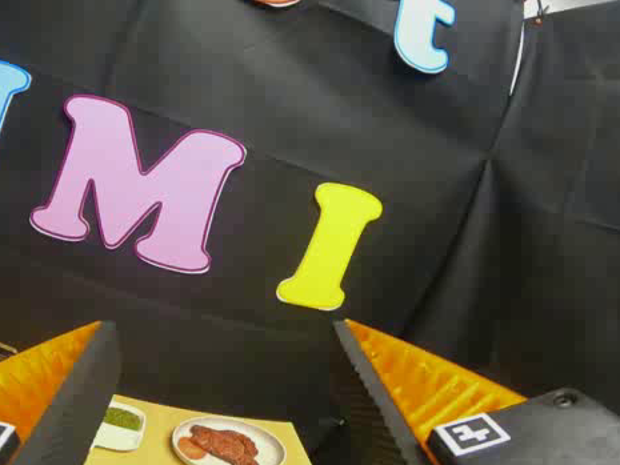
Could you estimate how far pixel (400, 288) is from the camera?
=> approx. 0.976 meters
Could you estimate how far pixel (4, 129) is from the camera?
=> approx. 0.645 meters
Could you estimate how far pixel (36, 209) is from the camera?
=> approx. 0.692 meters
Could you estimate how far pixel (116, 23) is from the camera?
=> approx. 0.679 meters
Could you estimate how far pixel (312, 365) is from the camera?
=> approx. 0.936 meters
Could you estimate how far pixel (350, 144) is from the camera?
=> approx. 0.878 meters
